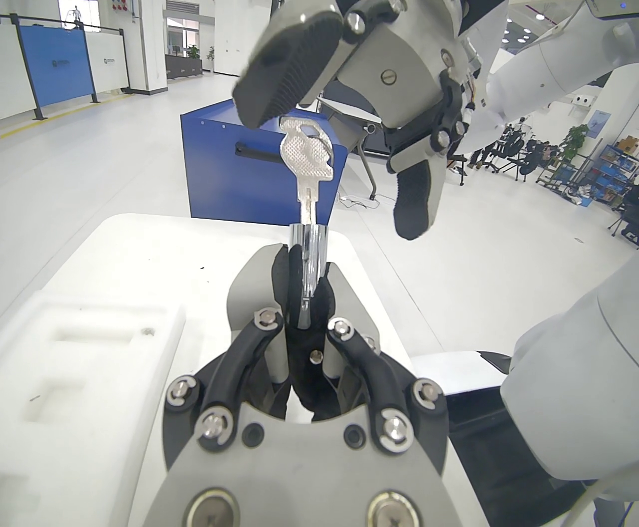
Prompt: Now determine: the tabletop near column 150, row 245 or the lock near column 310, row 249, which is farther from the camera?
Response: The tabletop.

Prompt: Which sits further from the lens, the surface at column 255, row 142 or the surface at column 447, row 343?
Response: The surface at column 447, row 343.

Prompt: Looking at this photo, what's the depth of the key near column 306, row 155? Round it.
Response: 13 centimeters.

Prompt: depth from camera for the surface at column 491, row 391
Round it.
Response: 65 centimeters.

Prompt: Is the surface at column 355, row 344 less than 4 centimeters out from the lens?
Response: No.

Prompt: Give an estimate of the distance between the surface at column 201, row 174 and the lock near column 310, row 249. Round it.
Response: 61 centimeters.

